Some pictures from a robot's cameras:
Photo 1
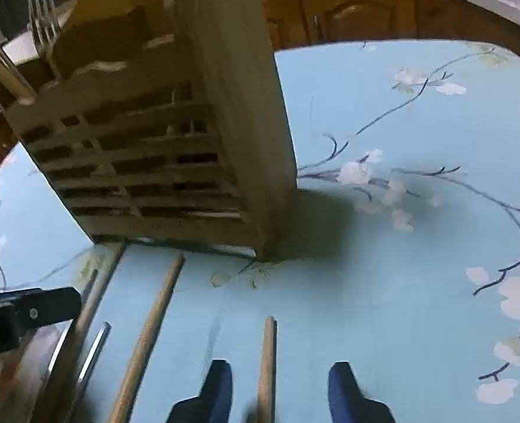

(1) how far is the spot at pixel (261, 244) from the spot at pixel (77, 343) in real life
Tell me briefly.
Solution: About 11.7 centimetres.
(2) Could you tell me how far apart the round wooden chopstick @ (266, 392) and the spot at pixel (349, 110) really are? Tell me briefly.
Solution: 23.0 centimetres or so.
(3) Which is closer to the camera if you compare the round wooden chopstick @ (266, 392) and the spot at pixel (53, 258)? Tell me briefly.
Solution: The round wooden chopstick @ (266, 392), by the look of it.
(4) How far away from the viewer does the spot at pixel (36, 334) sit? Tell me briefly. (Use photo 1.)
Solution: Roughly 18.8 centimetres from the viewpoint.
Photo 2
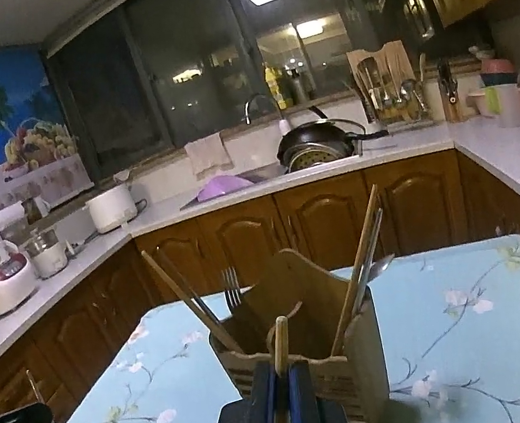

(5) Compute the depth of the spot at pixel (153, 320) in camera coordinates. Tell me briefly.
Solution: 72.5 centimetres from the camera.
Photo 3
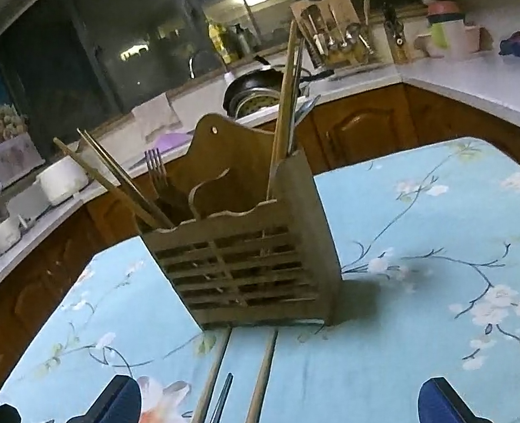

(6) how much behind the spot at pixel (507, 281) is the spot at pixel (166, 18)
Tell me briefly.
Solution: My estimate is 158.9 centimetres.
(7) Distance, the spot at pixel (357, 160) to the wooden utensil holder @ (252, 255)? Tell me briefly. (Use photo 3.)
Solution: roughly 112.0 centimetres
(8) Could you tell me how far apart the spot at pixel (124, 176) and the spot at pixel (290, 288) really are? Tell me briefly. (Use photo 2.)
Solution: Just about 202.7 centimetres.
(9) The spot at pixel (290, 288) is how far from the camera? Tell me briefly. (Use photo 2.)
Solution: It's about 33.8 centimetres away.
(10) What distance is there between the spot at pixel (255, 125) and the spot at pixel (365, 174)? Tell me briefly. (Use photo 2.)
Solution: About 78.0 centimetres apart.
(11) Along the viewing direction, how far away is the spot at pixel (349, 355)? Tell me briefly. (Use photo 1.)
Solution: Estimated at 13.2 centimetres.
